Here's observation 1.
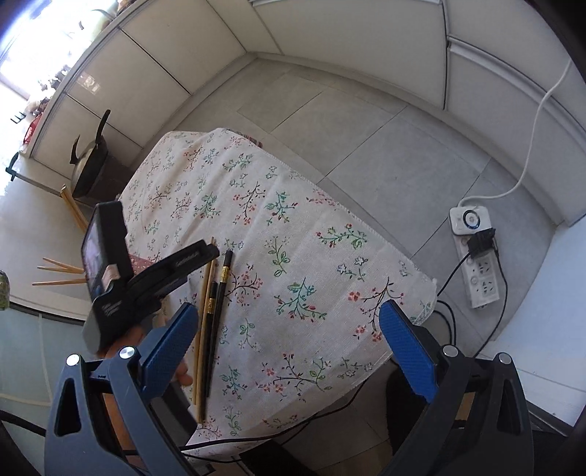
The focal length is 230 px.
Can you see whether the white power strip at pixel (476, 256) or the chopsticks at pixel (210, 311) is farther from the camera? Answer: white power strip
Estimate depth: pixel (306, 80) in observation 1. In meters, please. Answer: 0.744
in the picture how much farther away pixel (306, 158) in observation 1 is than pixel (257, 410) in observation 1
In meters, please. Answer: 0.417
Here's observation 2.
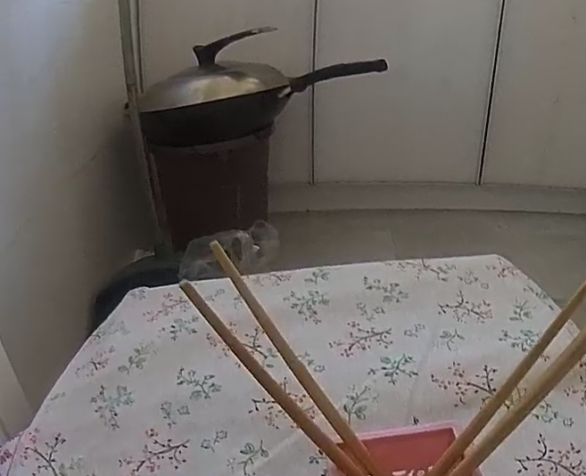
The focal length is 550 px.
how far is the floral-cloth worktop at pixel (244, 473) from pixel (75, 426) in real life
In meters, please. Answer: 0.172
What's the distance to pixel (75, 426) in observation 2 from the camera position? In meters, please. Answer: 0.443
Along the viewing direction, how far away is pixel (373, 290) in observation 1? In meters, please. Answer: 0.196
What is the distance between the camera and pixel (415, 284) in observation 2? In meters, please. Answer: 0.572
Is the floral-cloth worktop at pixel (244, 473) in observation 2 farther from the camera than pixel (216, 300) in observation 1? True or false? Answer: true
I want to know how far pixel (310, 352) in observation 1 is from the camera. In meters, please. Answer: 0.202
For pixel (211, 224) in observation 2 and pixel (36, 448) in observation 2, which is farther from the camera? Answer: pixel (211, 224) in observation 2
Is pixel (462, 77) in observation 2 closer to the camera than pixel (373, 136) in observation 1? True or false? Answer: false
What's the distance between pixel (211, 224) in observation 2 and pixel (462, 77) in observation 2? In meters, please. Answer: 0.636
